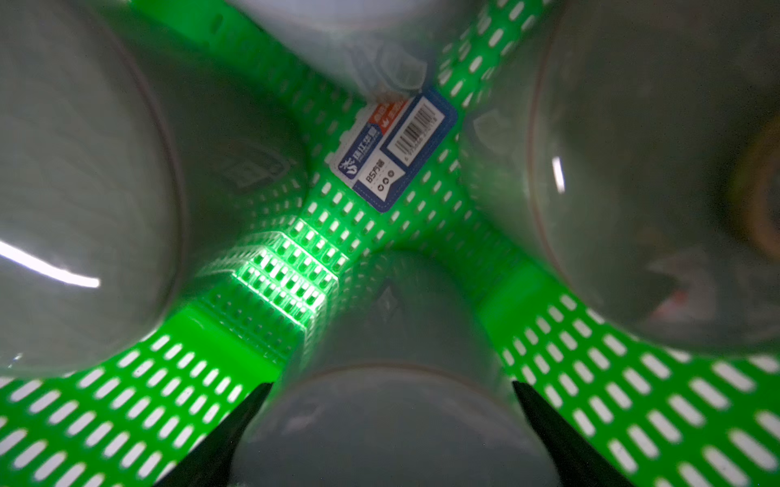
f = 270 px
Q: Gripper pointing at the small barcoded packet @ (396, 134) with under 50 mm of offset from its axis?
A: Nope
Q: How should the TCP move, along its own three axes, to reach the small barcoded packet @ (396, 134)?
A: 1 mm to the right, 73 mm up, 67 mm forward
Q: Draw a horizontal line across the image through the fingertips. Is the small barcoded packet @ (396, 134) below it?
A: Nope
